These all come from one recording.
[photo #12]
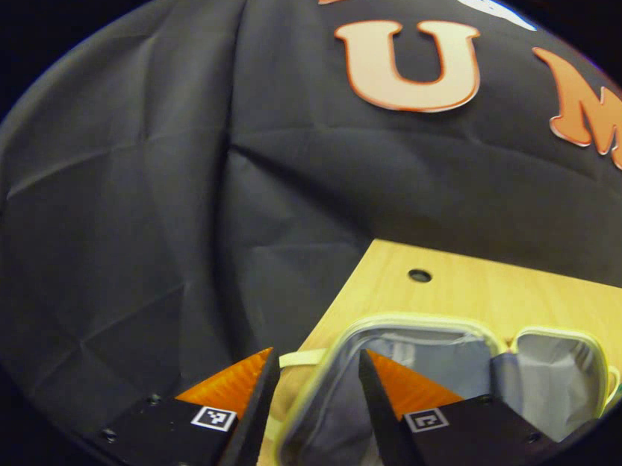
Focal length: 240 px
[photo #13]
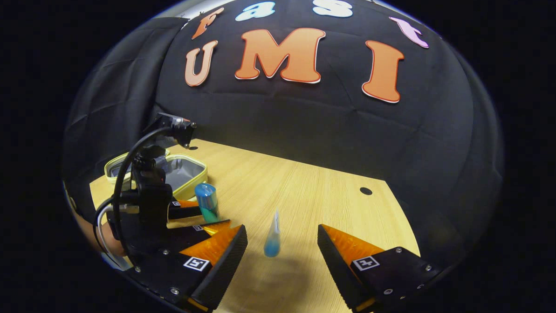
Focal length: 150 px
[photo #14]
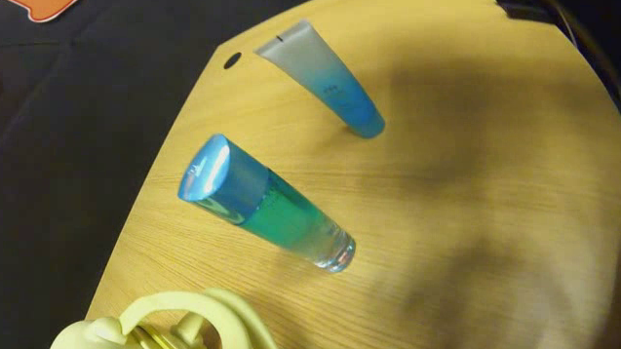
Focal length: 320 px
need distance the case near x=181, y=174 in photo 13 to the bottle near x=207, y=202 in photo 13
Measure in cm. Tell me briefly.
It comes to 32.9 cm.
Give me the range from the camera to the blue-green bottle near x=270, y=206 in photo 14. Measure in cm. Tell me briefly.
Approximately 16.5 cm.
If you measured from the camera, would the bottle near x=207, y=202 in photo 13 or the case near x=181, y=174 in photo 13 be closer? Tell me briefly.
Closer: the bottle
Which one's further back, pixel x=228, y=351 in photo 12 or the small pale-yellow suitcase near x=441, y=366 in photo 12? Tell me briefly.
Pixel x=228, y=351 in photo 12 is deeper.
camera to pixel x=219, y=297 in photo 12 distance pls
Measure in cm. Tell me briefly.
The camera is 71.6 cm from pixel x=219, y=297 in photo 12.
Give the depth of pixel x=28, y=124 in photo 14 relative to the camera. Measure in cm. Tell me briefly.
40.5 cm.
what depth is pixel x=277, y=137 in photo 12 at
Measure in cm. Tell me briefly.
The depth is 58.2 cm.
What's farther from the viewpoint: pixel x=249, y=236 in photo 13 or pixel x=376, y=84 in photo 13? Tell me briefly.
Pixel x=376, y=84 in photo 13 is more distant.
